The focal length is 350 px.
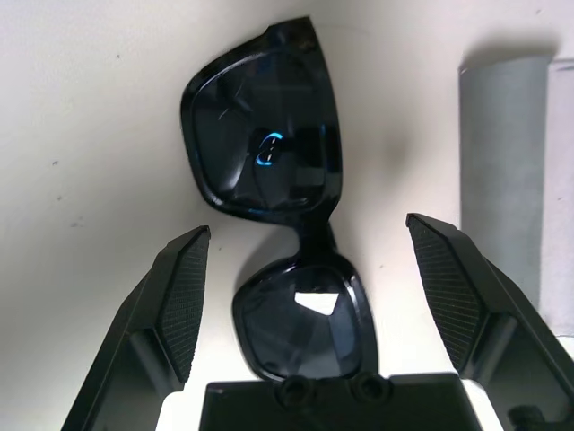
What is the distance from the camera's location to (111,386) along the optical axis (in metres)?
0.069

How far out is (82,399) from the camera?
6.6cm

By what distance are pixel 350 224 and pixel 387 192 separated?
0.022m

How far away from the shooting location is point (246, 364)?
0.144 metres

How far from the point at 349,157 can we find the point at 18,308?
131 millimetres

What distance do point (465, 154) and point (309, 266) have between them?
0.089 meters

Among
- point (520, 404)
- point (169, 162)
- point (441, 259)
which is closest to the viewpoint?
point (520, 404)

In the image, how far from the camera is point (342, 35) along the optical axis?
137 millimetres

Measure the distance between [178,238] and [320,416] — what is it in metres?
0.083

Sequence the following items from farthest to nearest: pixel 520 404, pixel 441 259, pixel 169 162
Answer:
pixel 169 162, pixel 441 259, pixel 520 404

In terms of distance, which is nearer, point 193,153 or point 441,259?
point 441,259

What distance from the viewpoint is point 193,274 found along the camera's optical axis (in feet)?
0.374

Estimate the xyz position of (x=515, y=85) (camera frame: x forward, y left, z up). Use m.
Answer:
(0.148, -0.099, 0.055)

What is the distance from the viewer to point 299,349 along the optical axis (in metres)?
0.144

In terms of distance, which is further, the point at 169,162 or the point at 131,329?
the point at 169,162

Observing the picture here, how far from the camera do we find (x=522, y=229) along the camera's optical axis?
0.518 ft

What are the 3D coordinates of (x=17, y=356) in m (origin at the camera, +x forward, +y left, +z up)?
(0.119, 0.090, -0.048)

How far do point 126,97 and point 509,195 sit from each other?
16.6cm

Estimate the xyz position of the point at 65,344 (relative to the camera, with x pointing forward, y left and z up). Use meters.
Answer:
(0.123, 0.076, -0.045)

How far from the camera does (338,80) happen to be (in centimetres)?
13.9

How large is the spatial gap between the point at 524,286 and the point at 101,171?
0.604 ft

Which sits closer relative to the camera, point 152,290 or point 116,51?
point 152,290

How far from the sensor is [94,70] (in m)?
0.115
